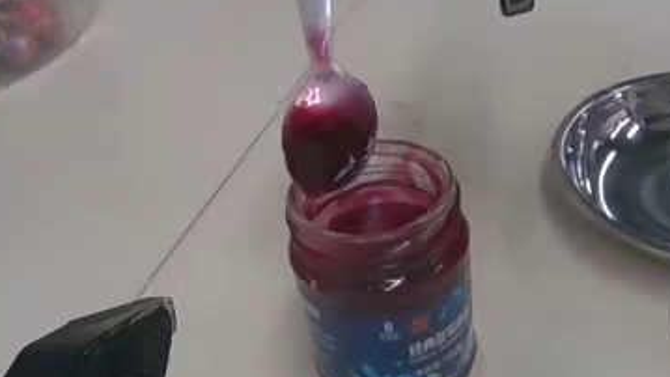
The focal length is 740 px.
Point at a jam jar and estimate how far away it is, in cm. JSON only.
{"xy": [377, 245], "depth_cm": 20.2}
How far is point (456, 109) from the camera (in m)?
0.394
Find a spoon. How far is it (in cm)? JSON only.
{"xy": [327, 133], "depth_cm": 20.7}
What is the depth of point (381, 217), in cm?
23.4
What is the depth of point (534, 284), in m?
0.292
